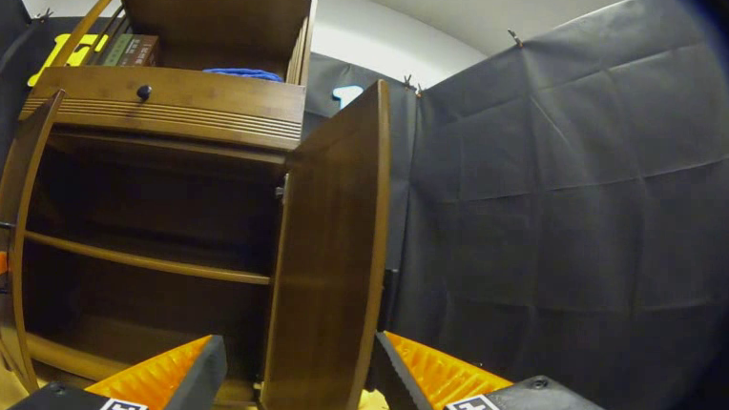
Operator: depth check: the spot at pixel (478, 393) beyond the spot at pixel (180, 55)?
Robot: No.
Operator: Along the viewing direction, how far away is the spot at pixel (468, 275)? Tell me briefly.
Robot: Along the camera's viewing axis, the spot at pixel (468, 275) is 97.2 cm out.
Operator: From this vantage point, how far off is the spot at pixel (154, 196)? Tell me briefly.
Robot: The spot at pixel (154, 196) has a depth from the camera of 70.0 cm.
